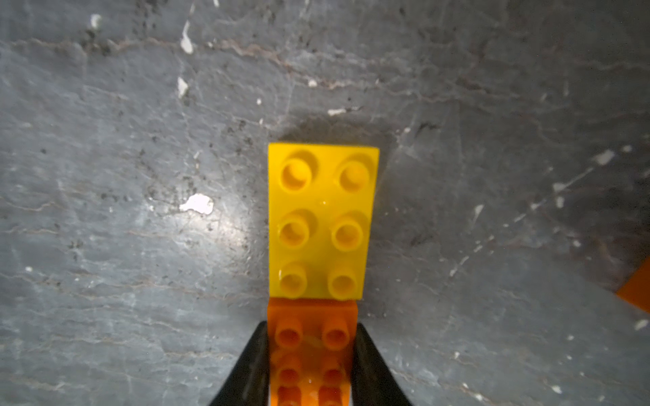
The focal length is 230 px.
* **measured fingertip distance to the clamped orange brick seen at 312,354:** 0.013 m.
